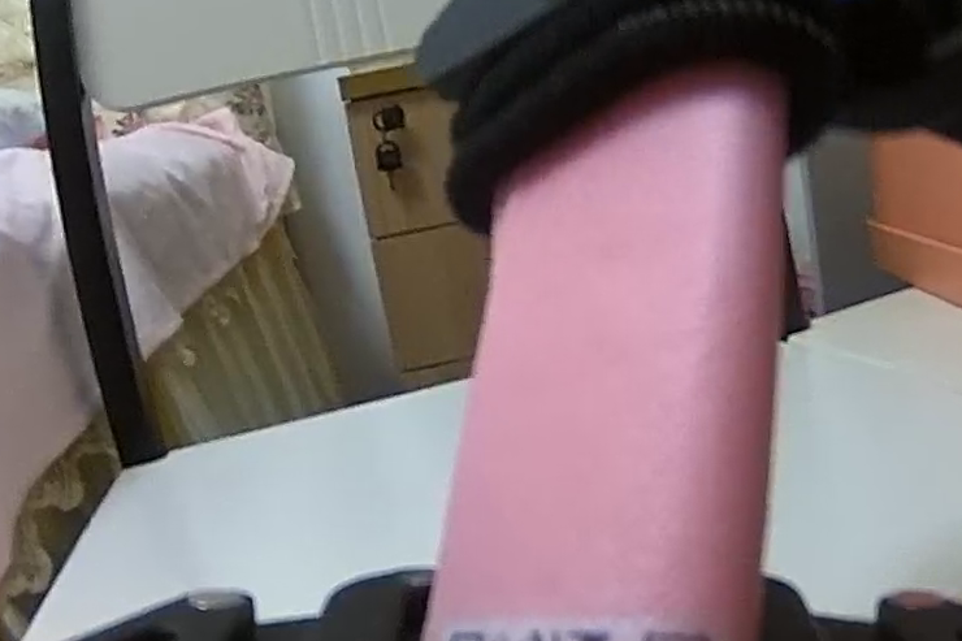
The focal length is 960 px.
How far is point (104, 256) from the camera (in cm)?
45.7
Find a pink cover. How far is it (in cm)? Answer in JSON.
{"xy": [601, 548], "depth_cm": 8.4}
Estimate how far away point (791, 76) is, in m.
0.100
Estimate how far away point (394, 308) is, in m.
0.990
